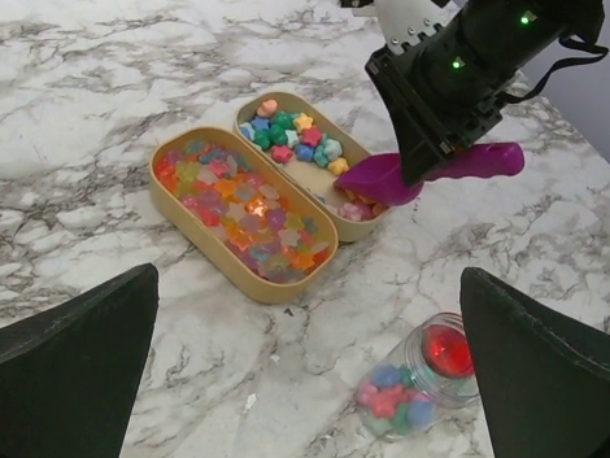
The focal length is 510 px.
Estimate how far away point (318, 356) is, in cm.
45.0
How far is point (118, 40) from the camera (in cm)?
60.0
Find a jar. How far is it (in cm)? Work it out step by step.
Position in the image: (423, 382)
Edge pixels: (397, 346), (441, 418)
Size in the image = √((441 - 397)² + (418 - 346)²) = 84 px
True size ≈ 6.6 cm
Depth = focal length × true size / size in the image = 510 × 6.6 / 84 = 40.1 cm
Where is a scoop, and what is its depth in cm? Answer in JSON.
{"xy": [374, 178], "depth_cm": 49.3}
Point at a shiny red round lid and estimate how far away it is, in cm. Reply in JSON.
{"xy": [447, 350], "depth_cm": 40.7}
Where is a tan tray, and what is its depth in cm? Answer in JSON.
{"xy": [251, 284], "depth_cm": 43.8}
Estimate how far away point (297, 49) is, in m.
0.699
